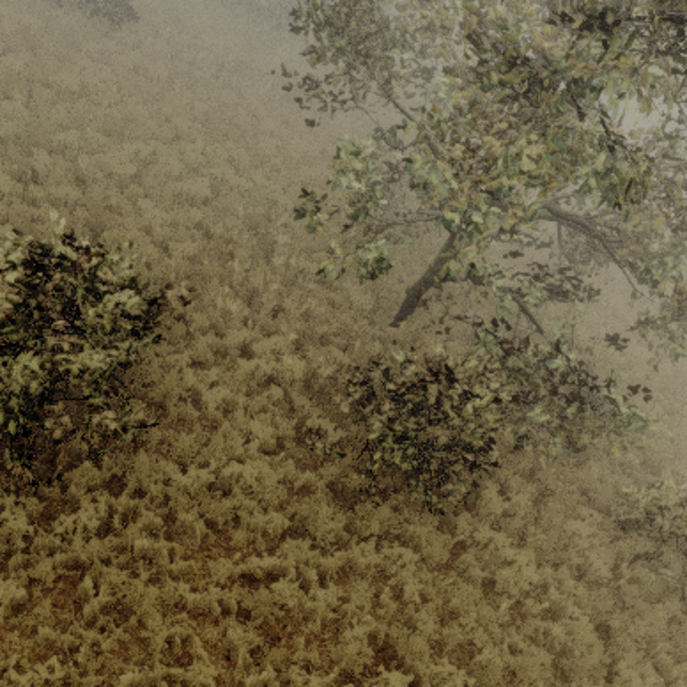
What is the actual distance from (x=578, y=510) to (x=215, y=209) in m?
10.6

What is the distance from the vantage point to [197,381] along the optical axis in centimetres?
942

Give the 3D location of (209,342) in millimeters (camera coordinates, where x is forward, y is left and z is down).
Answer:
(10174, 2412, 34)

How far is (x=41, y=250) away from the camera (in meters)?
6.58

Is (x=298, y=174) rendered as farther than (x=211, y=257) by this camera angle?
Yes

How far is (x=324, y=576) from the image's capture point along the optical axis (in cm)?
782

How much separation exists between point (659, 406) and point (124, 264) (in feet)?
45.7

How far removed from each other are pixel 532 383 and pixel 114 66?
51.9ft

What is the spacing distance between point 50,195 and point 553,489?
11.8 meters

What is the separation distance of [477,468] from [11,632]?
630 centimetres

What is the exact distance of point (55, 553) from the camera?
21.8 ft

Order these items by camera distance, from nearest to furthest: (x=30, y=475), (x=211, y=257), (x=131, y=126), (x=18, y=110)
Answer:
(x=30, y=475) < (x=211, y=257) < (x=18, y=110) < (x=131, y=126)

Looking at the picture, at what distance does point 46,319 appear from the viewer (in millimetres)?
6270

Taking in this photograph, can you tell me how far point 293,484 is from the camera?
8.93 m

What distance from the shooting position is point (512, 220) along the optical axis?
6630mm

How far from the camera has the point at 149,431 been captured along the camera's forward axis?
8318 millimetres

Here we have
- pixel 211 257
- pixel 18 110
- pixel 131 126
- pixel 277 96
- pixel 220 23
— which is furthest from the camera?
pixel 220 23

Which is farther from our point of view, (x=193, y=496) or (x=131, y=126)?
(x=131, y=126)

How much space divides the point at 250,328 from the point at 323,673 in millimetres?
6392

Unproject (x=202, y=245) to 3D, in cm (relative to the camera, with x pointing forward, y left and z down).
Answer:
(1195, 292, -195)

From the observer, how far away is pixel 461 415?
821 cm

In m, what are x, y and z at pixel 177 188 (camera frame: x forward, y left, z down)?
(13.64, 3.87, -3.51)

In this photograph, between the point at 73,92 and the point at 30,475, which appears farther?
the point at 73,92
